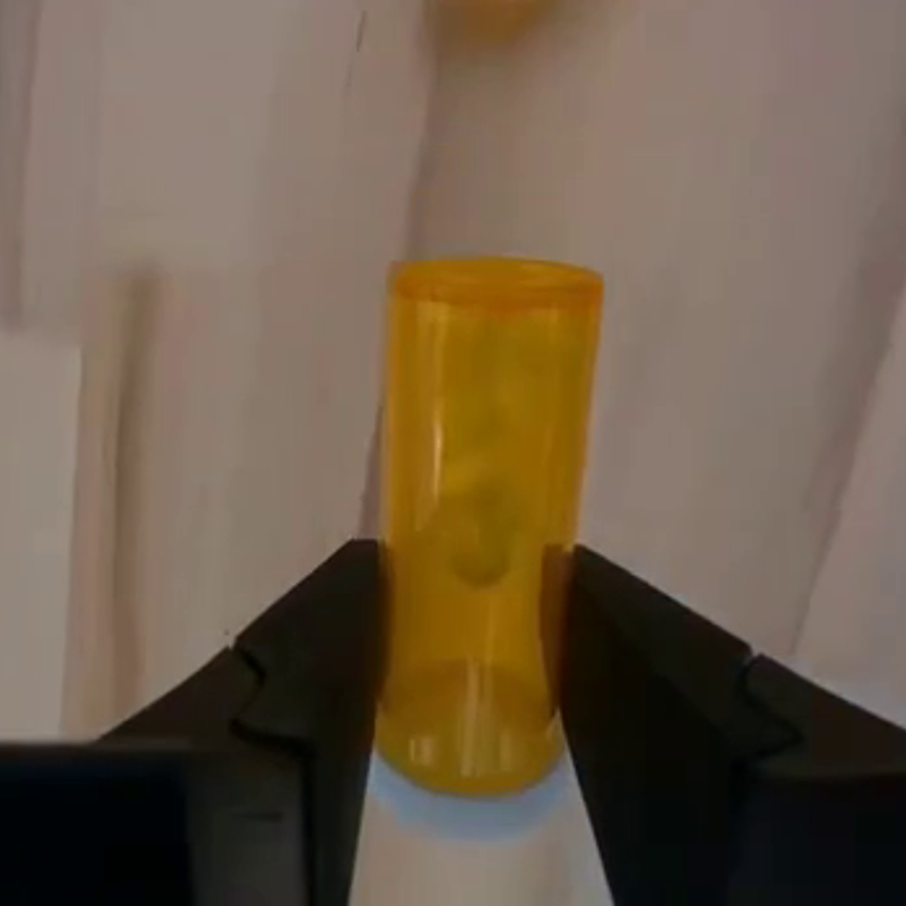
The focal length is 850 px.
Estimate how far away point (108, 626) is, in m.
0.28
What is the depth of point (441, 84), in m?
0.23
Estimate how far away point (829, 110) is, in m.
0.22
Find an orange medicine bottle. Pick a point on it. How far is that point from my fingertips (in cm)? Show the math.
Where the fingertips would meet: pixel (479, 593), depth ≈ 11.0 cm
Orange medicine bottle: pixel (490, 334), depth ≈ 8.3 cm
Ahead = object depth - fingertip depth = 8.3 - 11.0 = -2.7 cm
Right of the fingertips ≈ -0.1 cm
Down from the fingertips ≈ -3.0 cm
Distance = √(ahead² + right² + down²) = √((-2.7)² + (-0.1)² + (-3.0)²) = 4.0 cm
